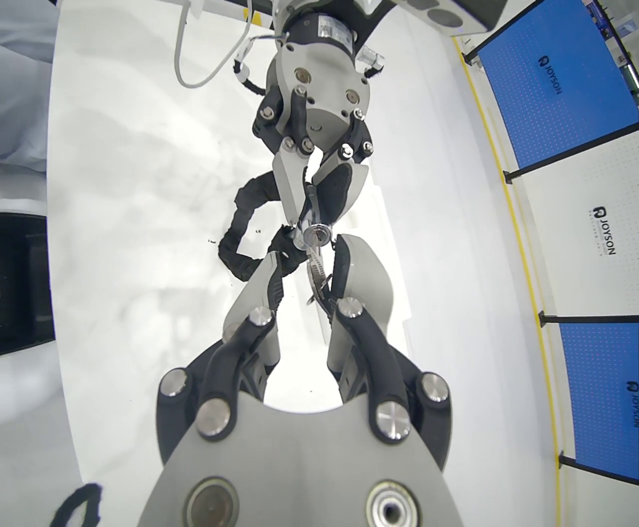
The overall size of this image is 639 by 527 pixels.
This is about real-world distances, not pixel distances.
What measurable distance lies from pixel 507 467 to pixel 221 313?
261.2 cm

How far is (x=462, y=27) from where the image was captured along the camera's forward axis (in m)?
0.112

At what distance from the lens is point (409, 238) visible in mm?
1533

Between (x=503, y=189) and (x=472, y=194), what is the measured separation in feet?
2.188

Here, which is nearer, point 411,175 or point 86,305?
point 86,305

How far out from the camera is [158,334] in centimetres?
33.7

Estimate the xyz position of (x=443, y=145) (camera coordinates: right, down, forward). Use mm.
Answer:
(1072, -889, 1916)

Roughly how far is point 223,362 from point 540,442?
3.342 m

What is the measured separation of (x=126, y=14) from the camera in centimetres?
37.6

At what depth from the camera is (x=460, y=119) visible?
2.142 meters

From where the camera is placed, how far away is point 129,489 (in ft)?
0.936

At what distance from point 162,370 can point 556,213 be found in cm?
316.5

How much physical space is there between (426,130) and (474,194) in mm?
715

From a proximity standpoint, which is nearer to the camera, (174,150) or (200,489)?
(200,489)

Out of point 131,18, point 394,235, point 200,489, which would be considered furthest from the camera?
point 394,235

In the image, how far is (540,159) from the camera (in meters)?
2.129

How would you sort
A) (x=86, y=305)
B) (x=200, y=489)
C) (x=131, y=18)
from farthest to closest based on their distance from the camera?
(x=131, y=18)
(x=86, y=305)
(x=200, y=489)

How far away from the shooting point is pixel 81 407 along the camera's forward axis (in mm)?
280

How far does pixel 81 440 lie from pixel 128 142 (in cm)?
42.2

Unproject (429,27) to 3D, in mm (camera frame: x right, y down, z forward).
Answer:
(1184, -2286, 2238)

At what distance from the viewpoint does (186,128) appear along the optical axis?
402 millimetres

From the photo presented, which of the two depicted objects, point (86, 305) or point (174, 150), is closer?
point (86, 305)

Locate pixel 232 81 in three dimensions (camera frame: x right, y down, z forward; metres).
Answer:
(-0.158, -0.339, 0.457)
